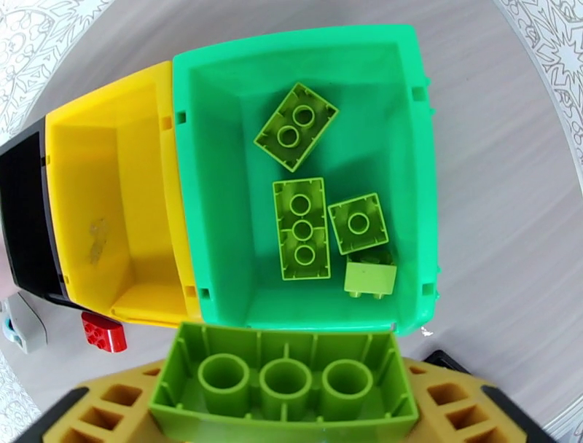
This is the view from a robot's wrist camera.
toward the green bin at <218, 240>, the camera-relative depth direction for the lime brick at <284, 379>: farther
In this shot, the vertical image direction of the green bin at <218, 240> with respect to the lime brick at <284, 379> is up.
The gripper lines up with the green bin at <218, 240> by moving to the left.
